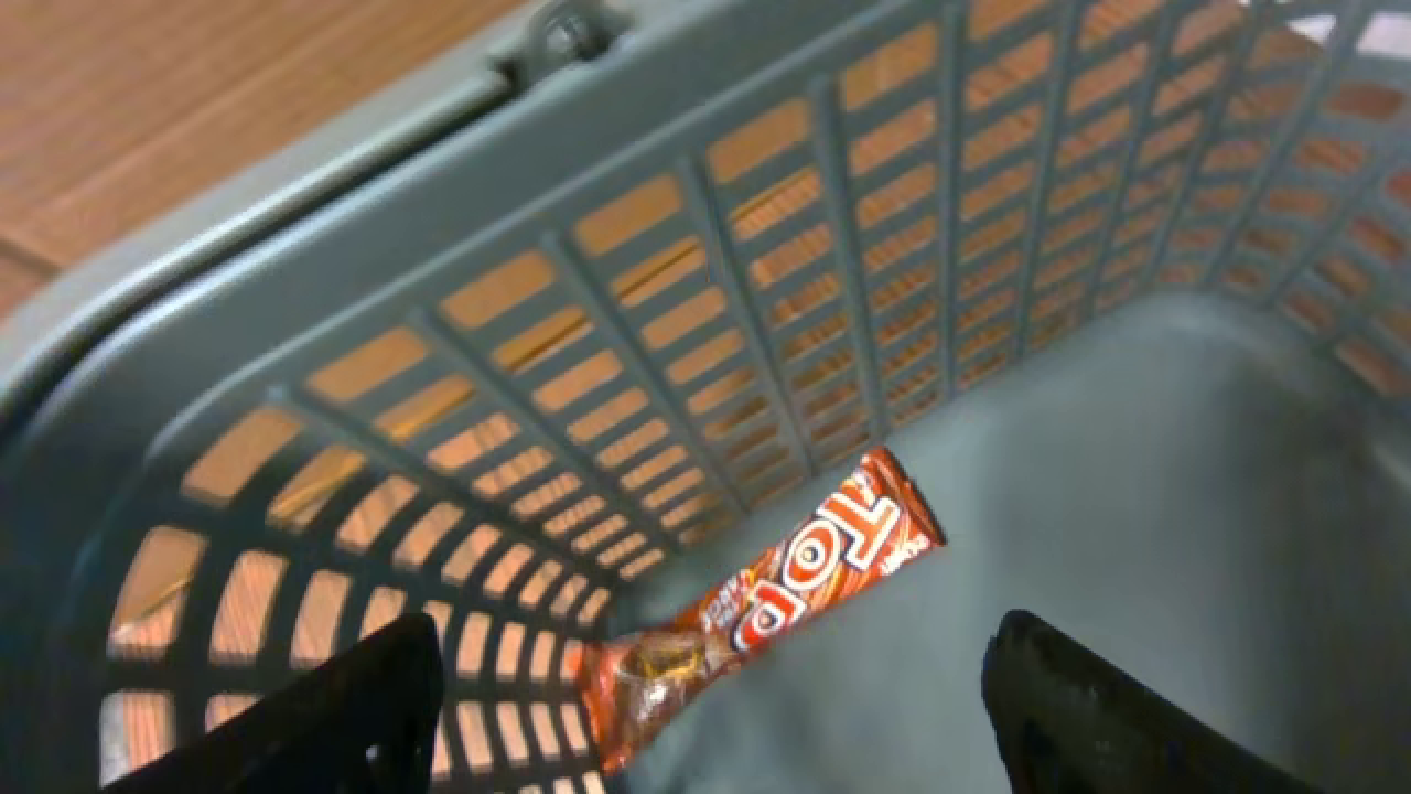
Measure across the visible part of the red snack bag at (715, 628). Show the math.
Actual span ≈ 17.7 cm
Edges: (588, 717), (916, 489)
Span in the image = √((916 - 588)² + (717 - 489)²) = 399 px
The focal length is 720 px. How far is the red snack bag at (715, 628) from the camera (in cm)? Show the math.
Distance from the camera = focal length · actual span / span in the image = 720 · 17.7 / 399 = 31.9 cm
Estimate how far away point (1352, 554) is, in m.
0.284
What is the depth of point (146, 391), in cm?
14.8
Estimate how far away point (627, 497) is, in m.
0.274
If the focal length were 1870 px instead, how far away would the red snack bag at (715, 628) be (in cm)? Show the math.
Distance from the camera = focal length · actual span / span in the image = 1870 · 17.7 / 399 = 83.0 cm
